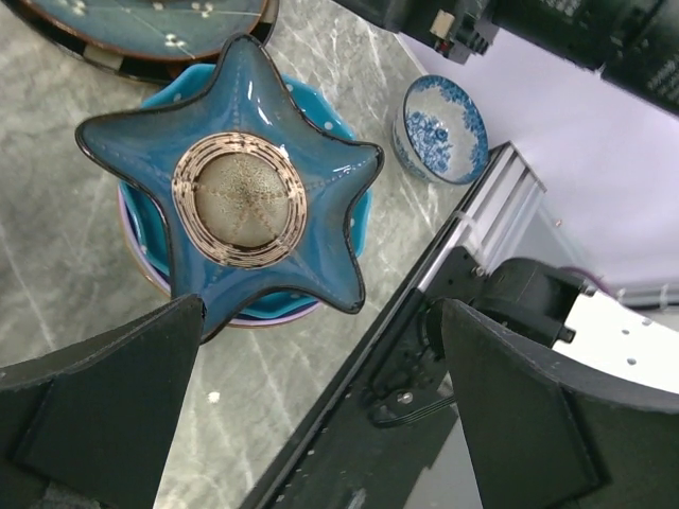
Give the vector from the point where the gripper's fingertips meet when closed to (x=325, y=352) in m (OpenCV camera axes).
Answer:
(-0.006, 0.069, 0.228)

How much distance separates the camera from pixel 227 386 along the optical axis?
0.33m

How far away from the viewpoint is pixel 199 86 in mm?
298

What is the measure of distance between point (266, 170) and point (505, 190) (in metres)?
0.36

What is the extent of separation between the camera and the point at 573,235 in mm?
607

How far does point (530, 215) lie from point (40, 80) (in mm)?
552

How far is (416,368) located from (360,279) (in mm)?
141

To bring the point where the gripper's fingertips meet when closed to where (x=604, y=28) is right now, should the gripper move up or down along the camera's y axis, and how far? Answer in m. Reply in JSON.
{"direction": "up", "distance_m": 0.109}

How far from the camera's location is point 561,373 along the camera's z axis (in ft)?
0.27

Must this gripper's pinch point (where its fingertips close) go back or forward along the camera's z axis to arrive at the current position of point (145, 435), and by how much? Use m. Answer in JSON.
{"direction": "back", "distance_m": 0.042}

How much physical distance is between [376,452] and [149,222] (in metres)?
0.28

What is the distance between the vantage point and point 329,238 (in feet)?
1.08

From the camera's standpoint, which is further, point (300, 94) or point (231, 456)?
point (300, 94)

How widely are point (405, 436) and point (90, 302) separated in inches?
11.78

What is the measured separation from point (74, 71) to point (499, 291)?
1.209ft

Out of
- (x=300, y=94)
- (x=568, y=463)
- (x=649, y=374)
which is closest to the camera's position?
(x=568, y=463)

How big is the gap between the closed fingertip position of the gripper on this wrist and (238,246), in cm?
17.2

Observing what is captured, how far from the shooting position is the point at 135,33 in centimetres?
29.9

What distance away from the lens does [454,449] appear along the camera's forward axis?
16.92 inches

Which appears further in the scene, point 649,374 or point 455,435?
point 455,435

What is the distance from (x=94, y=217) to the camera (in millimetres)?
300

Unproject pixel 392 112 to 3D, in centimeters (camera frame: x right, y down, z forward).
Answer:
(6.1, -16.3, 46.9)

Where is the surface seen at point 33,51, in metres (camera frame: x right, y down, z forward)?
(-0.220, -0.149, 0.297)

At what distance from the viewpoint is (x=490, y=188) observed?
536mm

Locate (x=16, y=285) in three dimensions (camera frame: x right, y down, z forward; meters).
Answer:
(-0.212, 0.019, 0.270)

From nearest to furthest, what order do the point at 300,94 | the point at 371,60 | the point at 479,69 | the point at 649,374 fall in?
the point at 649,374
the point at 300,94
the point at 371,60
the point at 479,69
